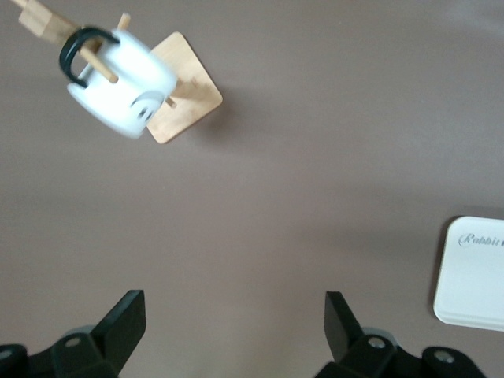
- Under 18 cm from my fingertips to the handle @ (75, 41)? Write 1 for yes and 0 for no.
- 0
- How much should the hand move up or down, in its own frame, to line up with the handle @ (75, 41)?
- up: 19.8 cm
